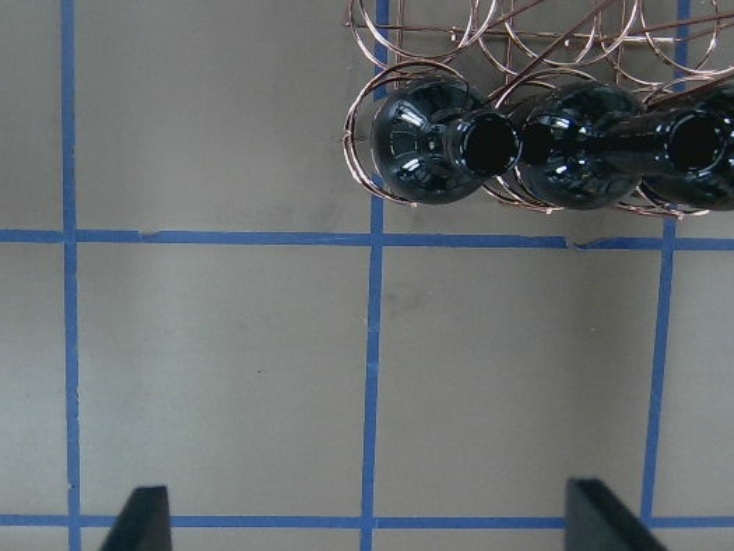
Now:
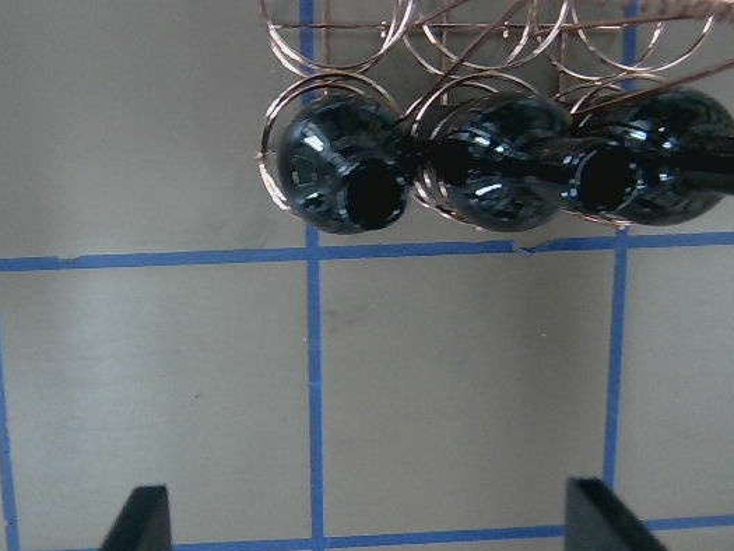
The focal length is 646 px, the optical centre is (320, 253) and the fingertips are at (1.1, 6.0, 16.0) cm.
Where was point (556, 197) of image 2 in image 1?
[643, 166]
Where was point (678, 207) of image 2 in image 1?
out of view
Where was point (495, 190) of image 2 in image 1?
[573, 169]
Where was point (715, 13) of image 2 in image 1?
out of view
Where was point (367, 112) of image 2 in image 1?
[458, 90]
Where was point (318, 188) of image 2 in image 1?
[417, 155]
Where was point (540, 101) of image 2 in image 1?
[615, 89]
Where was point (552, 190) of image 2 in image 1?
[641, 159]
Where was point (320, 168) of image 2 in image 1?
[421, 137]
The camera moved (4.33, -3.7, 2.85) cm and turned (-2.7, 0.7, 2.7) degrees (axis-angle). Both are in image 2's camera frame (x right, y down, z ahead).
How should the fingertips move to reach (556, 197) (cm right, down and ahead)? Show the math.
Same point in image 1: (643, 166)
Lens distortion: small
With the camera's turn undone = (643, 166) rotated by (2.7, -0.7, -2.7) degrees = (631, 120)
Shift in y = 120 - 197 = -77 px
Pixels from centre = 120 - 253 = -133 px
Depth = (focal length · move down - pixels from centre · move ahead) / shift = (646 · (-3.7) - (-133) · 2.85) / (-77) = (-2390.2 - (-379.05)) / (-77) = -2011.15 / (-77) = 26.1 cm
Right of the camera = (x - centre x) · depth / focal length = (556 - 320) · 26.1 / 646 = 9.5 cm
Down from the camera = (y - centre y) · depth / focal length = (197 - 253) · 26.1 / 646 = -2.3 cm
From the fingertips = (right, down, depth) - fingertips = (9.5, -2.3, 26.1) - (1.1, 6.0, 16.0) = (8.4, -8.3, 10.1) cm
Between the fingers? no
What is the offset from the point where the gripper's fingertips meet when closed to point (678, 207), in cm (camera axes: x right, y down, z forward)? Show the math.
Same point in image 1: out of view, so can't triangulate
Depth by eye ≈ 32.1 cm
Right of the camera = (x - centre x) · depth / focal length = (678 - 320) · 32.1 / 646 = 17.8 cm
Down from the camera = (y - centre y) · depth / focal length = (207 - 253) · 32.1 / 646 = -2.3 cm
From the fingertips = (right, down, depth) - fingertips = (17.8, -2.3, 32.1) - (1.1, 6.0, 16.0) = (16.7, -8.3, 16.1) cm
Between the fingers? no
